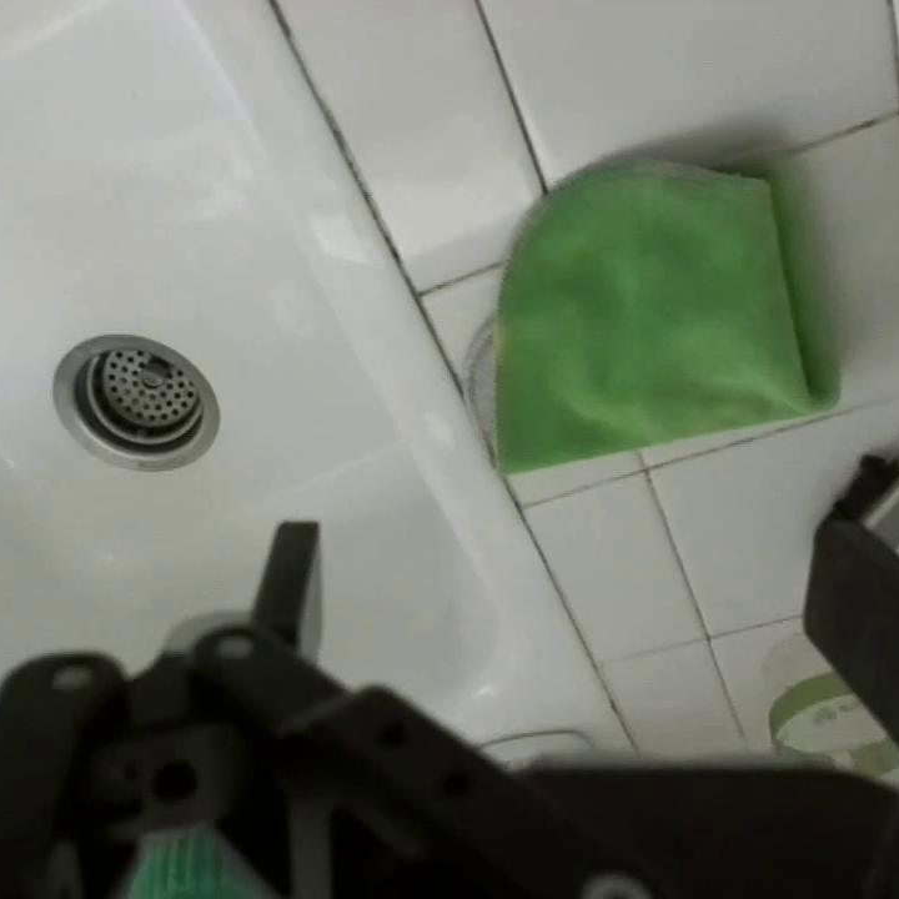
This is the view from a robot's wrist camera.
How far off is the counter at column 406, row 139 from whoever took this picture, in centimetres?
Estimated at 30.2 centimetres.
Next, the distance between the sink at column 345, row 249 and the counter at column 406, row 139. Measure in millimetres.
Best guess: 44 millimetres.
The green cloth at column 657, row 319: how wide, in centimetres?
11.0 centimetres wide.
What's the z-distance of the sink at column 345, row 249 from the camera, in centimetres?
That's 32.5 centimetres.
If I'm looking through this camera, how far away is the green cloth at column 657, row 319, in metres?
0.313 metres or so.
